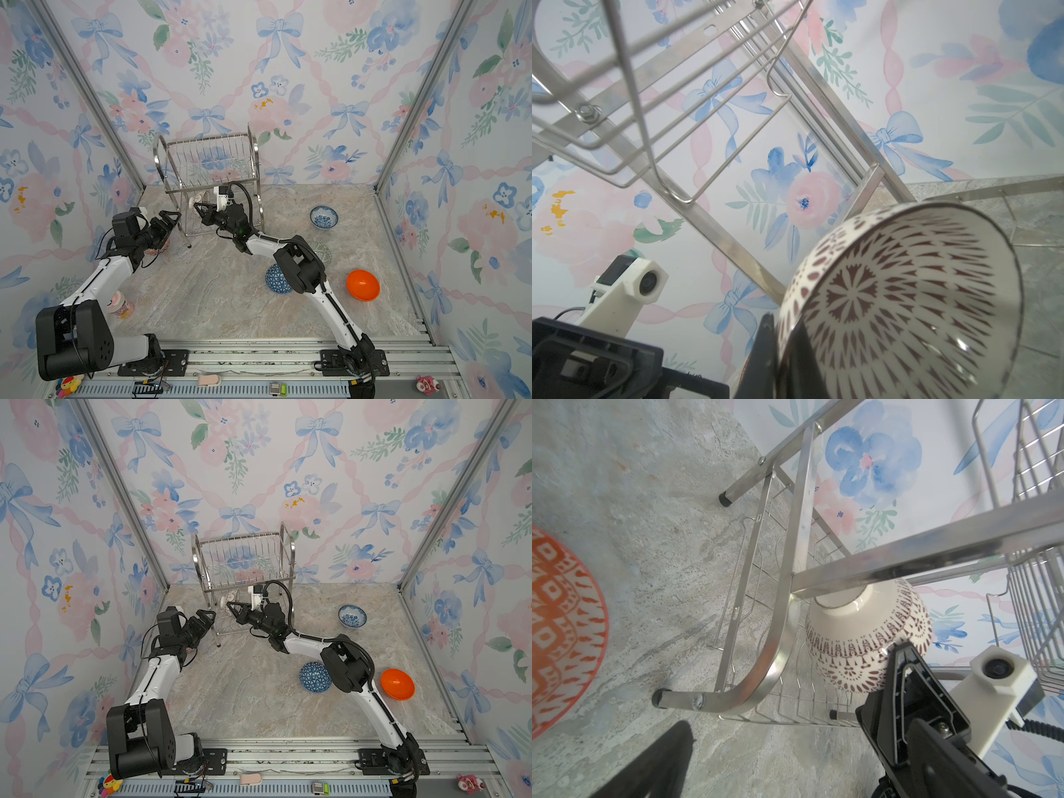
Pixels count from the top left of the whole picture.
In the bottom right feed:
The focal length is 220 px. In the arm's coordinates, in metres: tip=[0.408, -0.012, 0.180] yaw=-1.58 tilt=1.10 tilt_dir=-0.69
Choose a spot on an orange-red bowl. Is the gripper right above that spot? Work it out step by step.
Orange-red bowl: pixel (538, 623)
Going straight down, the gripper lands at: (645, 705)
Offset right in the image ≈ -0.075 m
Offset up in the image ≈ 0.052 m
Image right, in the arm's axes = (cos(yaw), sin(yaw)) = (cos(-1.58), sin(-1.58)) = (-0.009, -1.000)
Image up, in the arm's axes = (-sin(yaw), cos(yaw)) = (1.000, -0.009)
Move = offset right × image right + offset up × image up = -0.075 × (-0.009, -1.000) + 0.052 × (1.000, -0.009) = (0.053, 0.075) m
Target = tip + move = (0.408, -0.012) + (0.053, 0.075) = (0.461, 0.063) m
Length of the move = √(0.053² + 0.075²) = 0.092 m
Lined up (within 0.02 m)? 0.092 ≥ 0.02, so no
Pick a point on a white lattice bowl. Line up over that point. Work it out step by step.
White lattice bowl: pixel (860, 641)
Going straight down, the gripper lands at: (645, 705)
Offset right in the image ≈ 0.073 m
Offset up in the image ≈ 0.044 m
Image right, in the arm's axes = (cos(yaw), sin(yaw)) = (cos(-1.58), sin(-1.58)) = (-0.009, -1.000)
Image up, in the arm's axes = (-sin(yaw), cos(yaw)) = (1.000, -0.009)
Move = offset right × image right + offset up × image up = 0.073 × (-0.009, -1.000) + 0.044 × (1.000, -0.009) = (0.043, -0.073) m
Target = tip + move = (0.408, -0.012) + (0.043, -0.073) = (0.451, -0.085) m
Length of the move = √(0.043² + (-0.073)²) = 0.085 m
Lined up before the move (within 0.02 m)? 0.085 ≥ 0.02, so no
